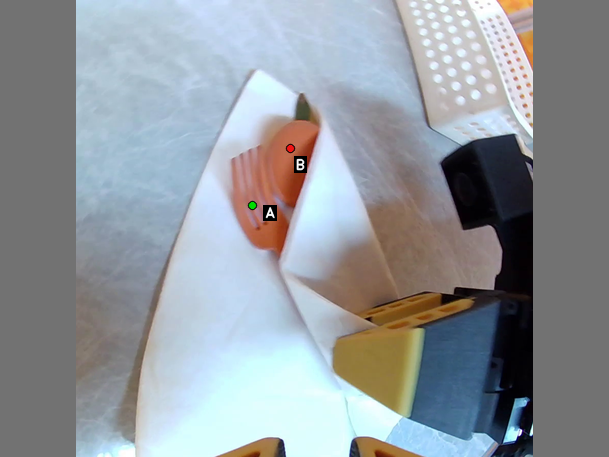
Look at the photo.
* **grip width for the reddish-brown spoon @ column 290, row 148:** 2 centimeters.
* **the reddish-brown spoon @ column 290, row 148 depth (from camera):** 16 centimeters.
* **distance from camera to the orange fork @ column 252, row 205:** 15 centimeters.
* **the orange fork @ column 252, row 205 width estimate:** 2 centimeters.
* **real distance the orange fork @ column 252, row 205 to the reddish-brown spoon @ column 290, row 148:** 3 centimeters.
